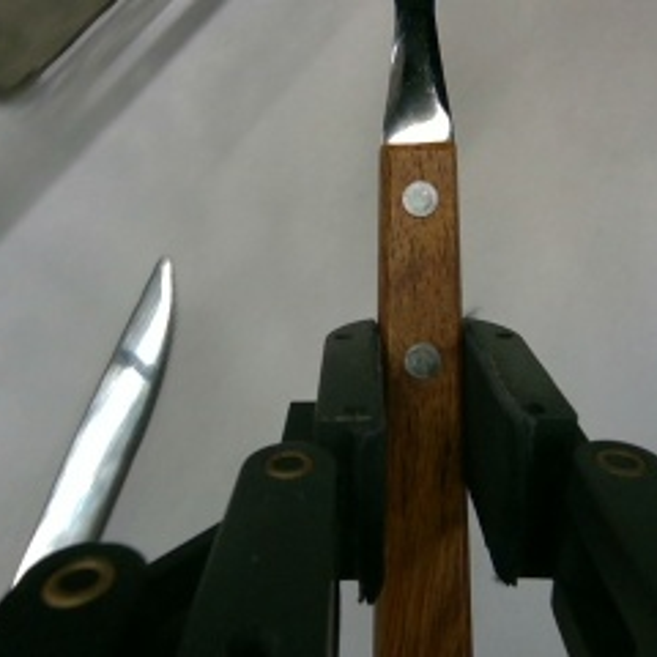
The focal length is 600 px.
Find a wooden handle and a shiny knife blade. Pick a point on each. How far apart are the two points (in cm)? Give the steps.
Wooden handle: at (420, 258), depth ≈ 8.5 cm
Shiny knife blade: at (110, 411), depth ≈ 15.8 cm
Offset in the image plane ≈ 8.3 cm
Depth offset = 15.8 − 8.5 = 7.3 cm
Straight-line distance = √(offset in the image plane² + depth offset²) = √(8.3² + 7.3²) = 11.1 cm
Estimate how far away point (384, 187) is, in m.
0.086
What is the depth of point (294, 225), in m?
0.176
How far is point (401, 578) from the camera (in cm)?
8.3
